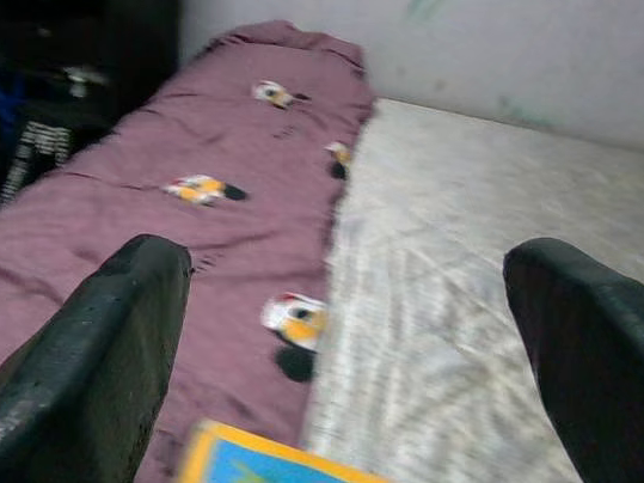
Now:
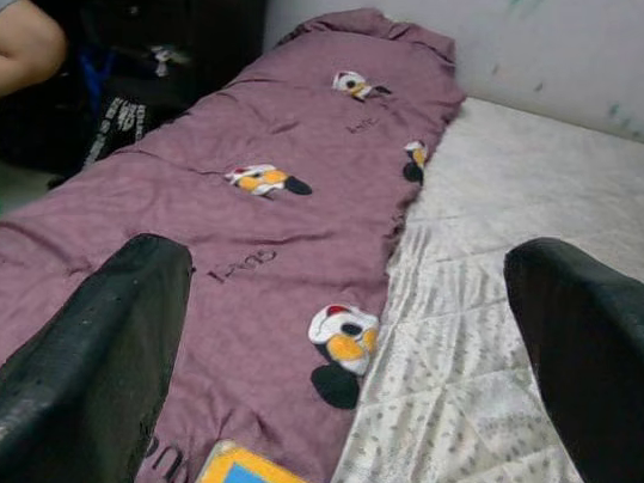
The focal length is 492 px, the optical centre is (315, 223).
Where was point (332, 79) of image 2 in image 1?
[253, 89]
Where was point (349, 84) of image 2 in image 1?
[269, 93]
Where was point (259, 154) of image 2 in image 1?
[193, 166]
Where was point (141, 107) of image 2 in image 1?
[61, 129]
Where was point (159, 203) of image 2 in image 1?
[103, 221]
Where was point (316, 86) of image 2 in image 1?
[238, 97]
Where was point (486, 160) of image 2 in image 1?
[401, 154]
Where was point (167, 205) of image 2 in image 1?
[112, 221]
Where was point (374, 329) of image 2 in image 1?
[323, 311]
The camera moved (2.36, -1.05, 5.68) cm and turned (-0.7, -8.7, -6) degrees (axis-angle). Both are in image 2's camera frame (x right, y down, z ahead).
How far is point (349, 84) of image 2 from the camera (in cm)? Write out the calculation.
In image 1: (269, 93)
Lens distortion: small
Without the rotation = (269, 93) rotated by (0.7, 8.7, 6) degrees = (358, 86)
Disparity in x = 358 - 349 = 9 px, too small to triangulate
Estimated depth ~ 109.4 cm
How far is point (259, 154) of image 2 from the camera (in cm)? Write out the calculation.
In image 1: (193, 166)
Lens distortion: small
Without the rotation = (193, 166) rotated by (0.7, 8.7, 6) degrees = (276, 153)
Disparity in x = 276 - 259 = 17 px
Pixels from centre = 276 - 315 = -39 px
Depth = (focal length * move right - pixels from centre * move ahead) / disparity = (492 * 2.36 - (-39) * 5.68) / 17 = (1161.12 - (-221.52)) / 17 = 1382.64 / 17 = 81.3 cm
